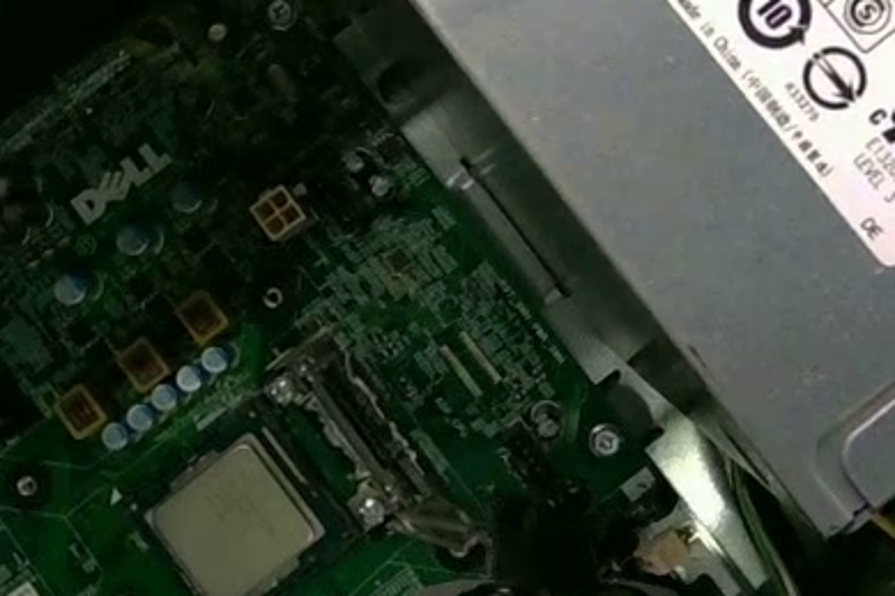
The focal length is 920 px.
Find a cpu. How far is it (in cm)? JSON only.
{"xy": [233, 523], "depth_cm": 21.4}
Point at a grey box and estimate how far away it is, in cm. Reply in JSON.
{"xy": [718, 3], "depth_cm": 8.5}
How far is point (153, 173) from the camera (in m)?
0.23
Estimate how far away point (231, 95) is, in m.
0.23
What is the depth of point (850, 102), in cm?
8.4
